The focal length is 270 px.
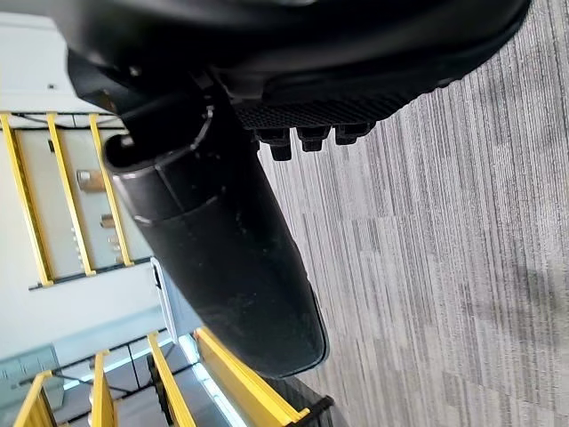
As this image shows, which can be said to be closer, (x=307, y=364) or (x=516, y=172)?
(x=307, y=364)

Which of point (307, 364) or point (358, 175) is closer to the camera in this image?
point (307, 364)

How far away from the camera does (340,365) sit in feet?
3.531

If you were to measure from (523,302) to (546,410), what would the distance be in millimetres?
231

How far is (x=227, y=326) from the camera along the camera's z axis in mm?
71

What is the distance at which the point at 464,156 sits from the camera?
583 millimetres

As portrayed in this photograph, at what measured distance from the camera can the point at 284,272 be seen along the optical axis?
67 mm

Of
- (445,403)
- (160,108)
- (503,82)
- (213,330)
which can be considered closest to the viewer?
(160,108)

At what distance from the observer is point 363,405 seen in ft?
3.287

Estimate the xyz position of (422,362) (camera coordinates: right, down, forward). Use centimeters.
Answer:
(40.0, 40.7, 76.5)

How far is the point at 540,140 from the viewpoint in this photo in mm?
476

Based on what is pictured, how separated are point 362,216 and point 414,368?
476mm

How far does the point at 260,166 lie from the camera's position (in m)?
0.064

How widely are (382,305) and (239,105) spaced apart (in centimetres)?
89.5

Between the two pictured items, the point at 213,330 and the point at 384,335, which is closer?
the point at 213,330

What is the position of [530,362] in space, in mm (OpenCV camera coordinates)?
(516, 297, 549)

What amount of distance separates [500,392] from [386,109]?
2.697 ft

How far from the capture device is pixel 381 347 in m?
0.880

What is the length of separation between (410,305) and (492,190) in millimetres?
380

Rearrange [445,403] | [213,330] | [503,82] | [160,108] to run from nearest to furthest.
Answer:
[160,108]
[213,330]
[503,82]
[445,403]

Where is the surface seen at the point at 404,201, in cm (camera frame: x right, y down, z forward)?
(32.8, -5.1, 72.2)

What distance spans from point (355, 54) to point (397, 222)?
0.768m

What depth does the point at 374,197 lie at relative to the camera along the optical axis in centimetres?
80.0
